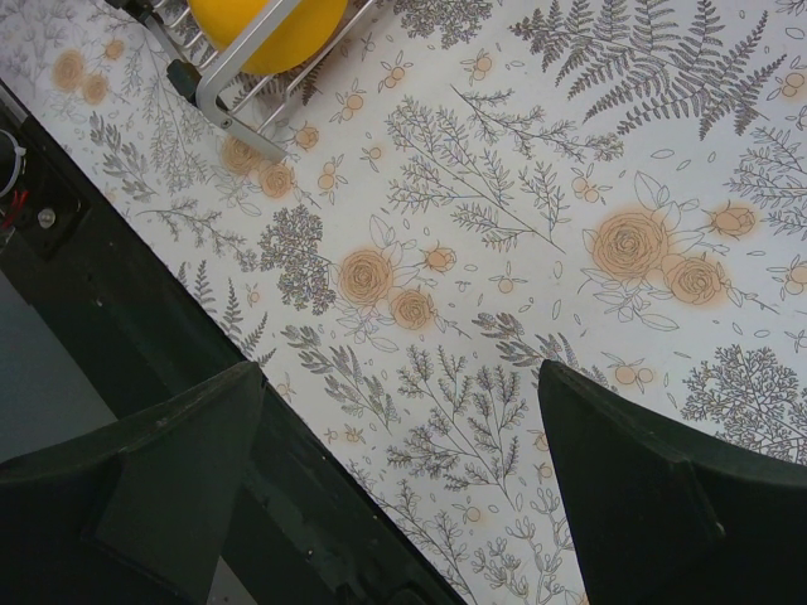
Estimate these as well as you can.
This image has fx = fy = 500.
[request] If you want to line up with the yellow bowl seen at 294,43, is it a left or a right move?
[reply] left
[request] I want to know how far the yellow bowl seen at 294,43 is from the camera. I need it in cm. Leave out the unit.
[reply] 29.8
